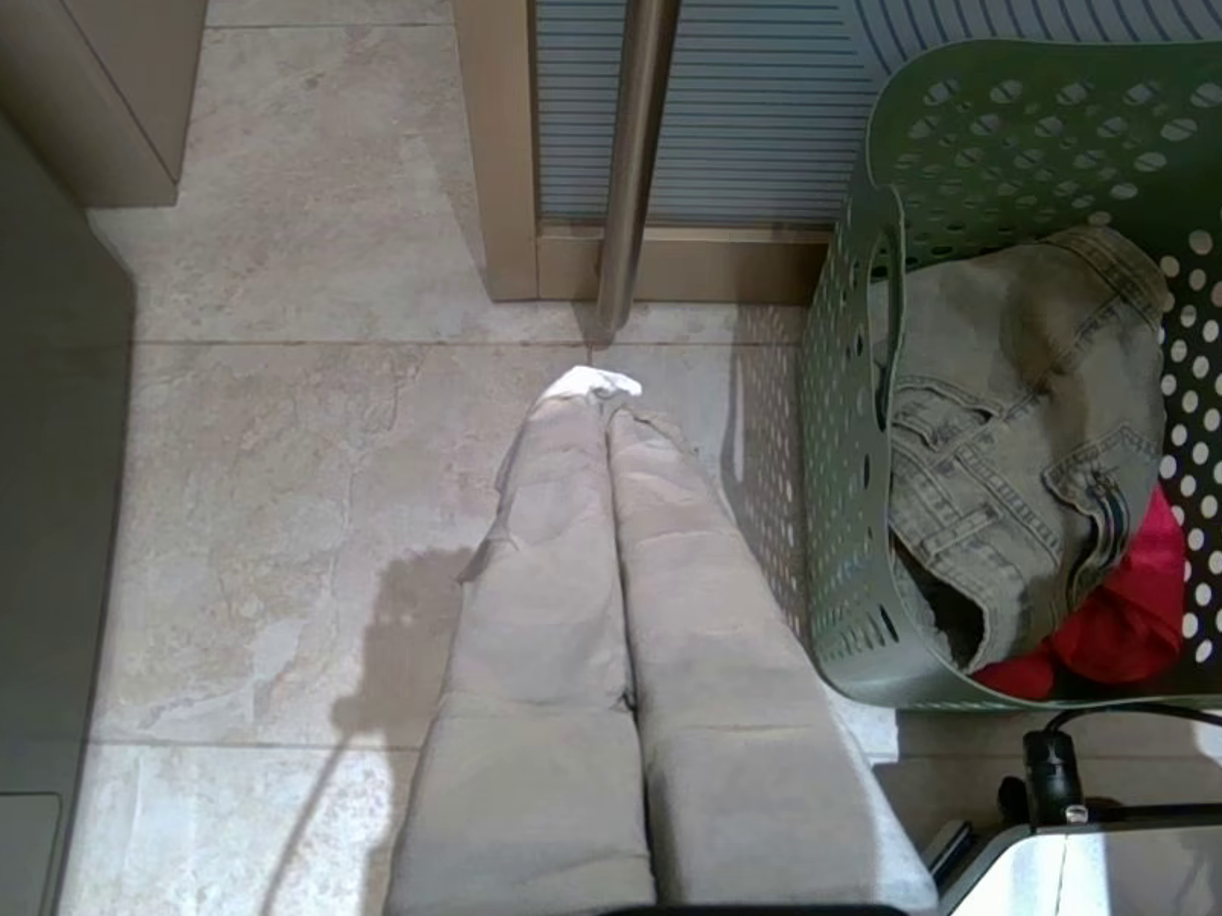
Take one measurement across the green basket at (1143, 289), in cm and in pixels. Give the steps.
Actual span ≈ 40.8 cm
Edges: (1143, 46), (1143, 699)
Span in the image = 699 − 46 = 653 px
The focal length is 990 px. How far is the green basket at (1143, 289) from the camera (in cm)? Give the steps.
Distance = focal length × actual span ÷ span in the image = 990 × 40.8 ÷ 653 = 61.9 cm
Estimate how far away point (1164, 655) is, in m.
0.63
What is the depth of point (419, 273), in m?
0.94
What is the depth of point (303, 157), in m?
0.99
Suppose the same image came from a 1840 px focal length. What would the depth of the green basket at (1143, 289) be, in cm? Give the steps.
Distance = focal length × actual span ÷ span in the image = 1840 × 40.8 ÷ 653 = 115.0 cm
